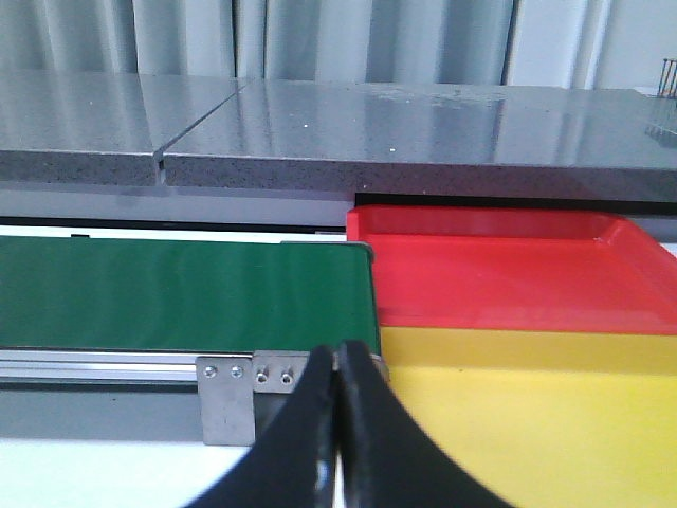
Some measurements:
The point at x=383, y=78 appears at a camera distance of 118.5 cm.
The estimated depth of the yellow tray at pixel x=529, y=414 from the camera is 36.0 cm.
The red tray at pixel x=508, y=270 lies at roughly 55.0 cm from the camera.
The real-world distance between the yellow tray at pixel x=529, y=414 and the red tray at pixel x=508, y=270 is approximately 21.5 cm.
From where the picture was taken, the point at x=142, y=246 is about 43.4 cm away.
